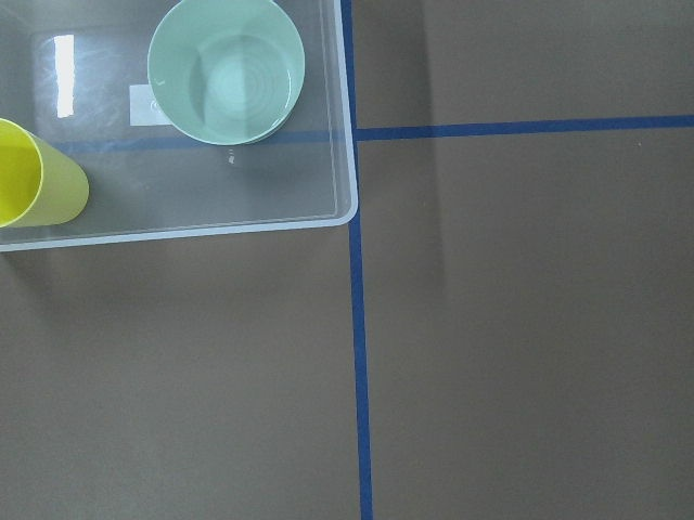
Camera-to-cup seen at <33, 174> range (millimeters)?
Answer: approximately 421 mm
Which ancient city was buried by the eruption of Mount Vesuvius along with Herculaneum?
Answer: Pompeii
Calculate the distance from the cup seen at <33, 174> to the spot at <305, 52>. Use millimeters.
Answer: approximately 250 mm
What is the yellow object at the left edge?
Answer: A cup
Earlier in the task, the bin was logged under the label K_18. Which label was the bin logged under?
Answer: K_18
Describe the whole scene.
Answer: A clear plastic bin is in the upper left, with a pale green bowl and a yellow cup in it. The rest of the view is a plain grey-brown surface crossed by blue lines, with nothing else on it.
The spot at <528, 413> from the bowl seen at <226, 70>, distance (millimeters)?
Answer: approximately 386 mm
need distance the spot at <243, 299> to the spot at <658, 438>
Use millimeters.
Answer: approximately 369 mm
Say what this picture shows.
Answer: A clear plastic bin holding a pale green bowl and a yellow cup sits on a grey-brown surface marked with blue lines.
